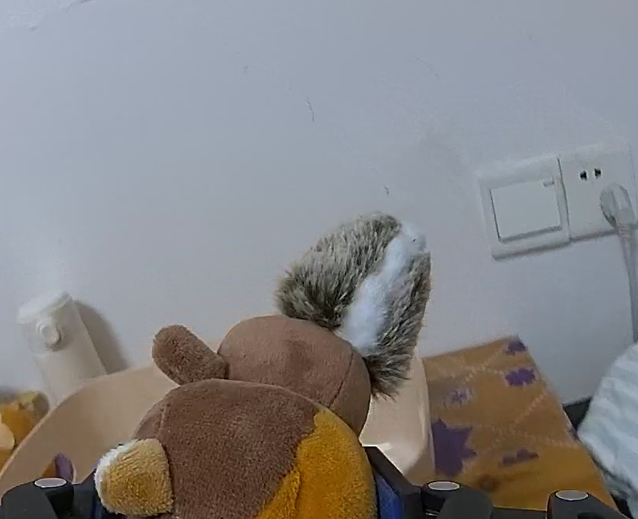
Question: Give me the range from the camera to point [560, 216].
A: 55.1 cm
B: 118.7 cm
C: 550.7 cm
D: 255.6 cm
Answer: A

Question: Give me the range from the camera to the beige bin near [66, 426].
A: 20.9 cm
B: 30.3 cm
C: 64.1 cm
D: 44.1 cm
Answer: D

Question: Give me the range from the camera to point [186, 181].
A: 27.3 cm
B: 55.1 cm
Answer: B

Question: Give me the range from the camera to the plush squirrel near [253, 481].
A: 44.4 cm
B: 21.0 cm
C: 4.7 cm
D: 10.0 cm
Answer: D

Question: Give me the range from the camera to point [83, 10].
A: 80.5 cm
B: 49.8 cm
C: 130.2 cm
Answer: B

Question: Give me the range from the camera to point [218, 72].
A: 78.5 cm
B: 52.0 cm
Answer: B

